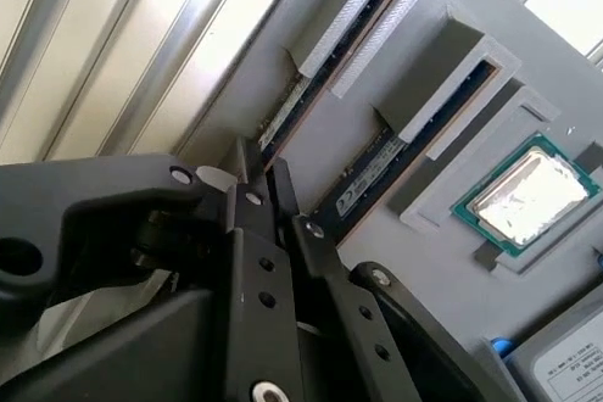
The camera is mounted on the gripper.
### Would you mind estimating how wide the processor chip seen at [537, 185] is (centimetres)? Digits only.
3.7

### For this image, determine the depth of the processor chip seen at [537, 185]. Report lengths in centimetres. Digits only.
16.1

